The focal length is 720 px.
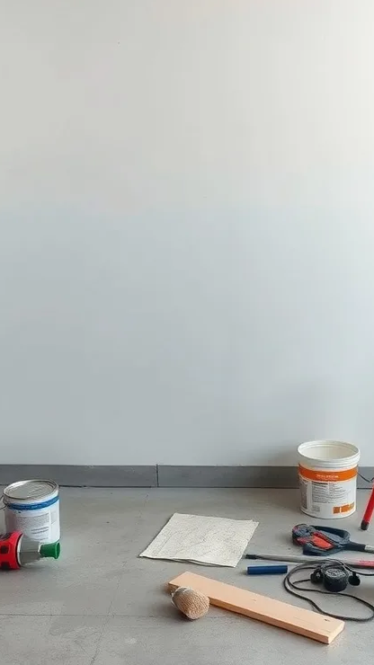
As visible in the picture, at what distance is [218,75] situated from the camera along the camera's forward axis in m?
3.05

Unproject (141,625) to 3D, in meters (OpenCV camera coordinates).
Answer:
(-0.13, 0.84, 2.12)

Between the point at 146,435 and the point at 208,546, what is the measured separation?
2.54 ft

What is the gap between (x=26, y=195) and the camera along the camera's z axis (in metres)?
3.18

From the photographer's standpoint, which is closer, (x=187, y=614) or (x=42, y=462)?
(x=187, y=614)

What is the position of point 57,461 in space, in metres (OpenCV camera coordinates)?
(-0.58, 0.58, 3.32)

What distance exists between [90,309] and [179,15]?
133cm

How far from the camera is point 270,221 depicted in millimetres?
3108

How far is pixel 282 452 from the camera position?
10.6 feet

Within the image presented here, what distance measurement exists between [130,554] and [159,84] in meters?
1.91

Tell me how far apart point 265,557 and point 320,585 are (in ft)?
0.79

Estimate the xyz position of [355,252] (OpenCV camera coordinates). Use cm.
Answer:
(73, -35, 309)

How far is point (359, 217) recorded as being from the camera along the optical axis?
3.08m

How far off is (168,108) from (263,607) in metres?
2.03

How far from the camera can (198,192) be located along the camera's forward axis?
312 cm

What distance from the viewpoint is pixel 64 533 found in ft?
9.16

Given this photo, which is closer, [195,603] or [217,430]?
[195,603]

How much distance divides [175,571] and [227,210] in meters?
1.50

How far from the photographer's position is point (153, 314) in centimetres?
321

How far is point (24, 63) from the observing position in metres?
3.10
